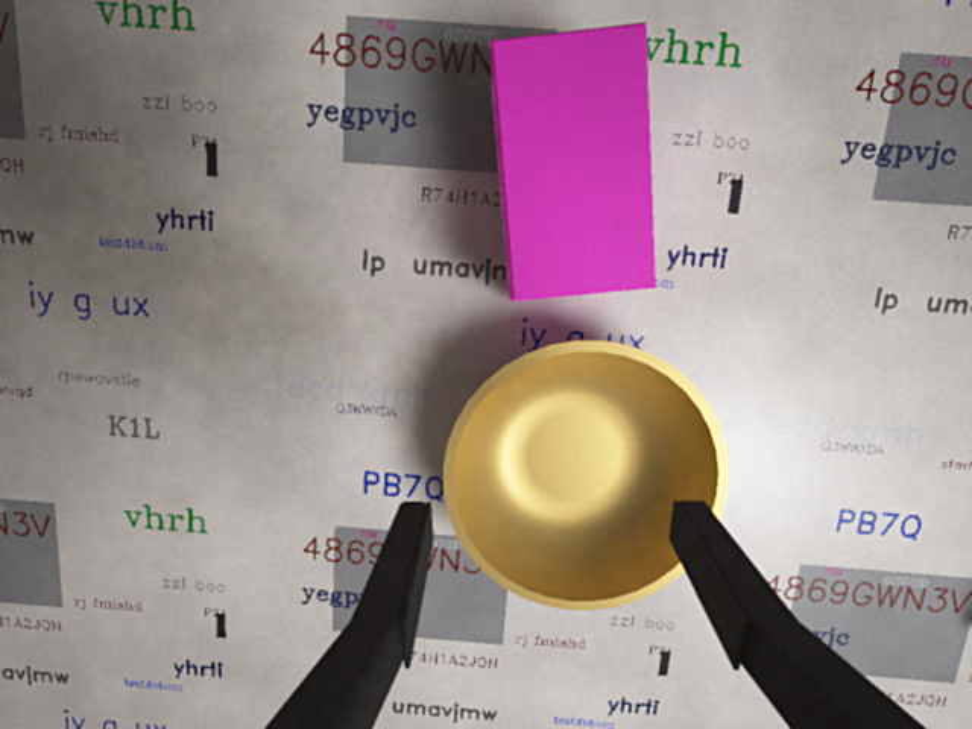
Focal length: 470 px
(1) Tell me if the bowl at (582, 473) is further right than the fingers. Format: JSON
Solution: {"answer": true}
(2) To aim the TCP right at the box at (574, 161), is that up or down in the image? Format: JSON
Solution: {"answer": "up"}
(3) left or right of the jaws: the spot at pixel (15, 23)
Format: JSON
Solution: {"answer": "left"}
(4) What would it take, sideways and vertically, for the arm to point at the spot at pixel (836, 122), in meters? A rough figure will do. Format: JSON Use signs: + is left and down.
Solution: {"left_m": -0.09, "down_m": -0.08}
(5) To aim at the spot at pixel (15, 23), must I shift up or down in what my camera sees? Format: JSON
Solution: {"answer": "up"}
(6) Teleop check — nudging the hand 0.03m forward, would it still be short of the spot at pixel (281, 426)? Format: JSON
Solution: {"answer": true}
(7) In order to align with the spot at pixel (281, 426), should the arm translate left or right? Format: JSON
Solution: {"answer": "left"}
(8) What's the depth of the box at (574, 161) in this frame, in meters? A rough figure will do. Format: JSON
Solution: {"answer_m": 0.11}
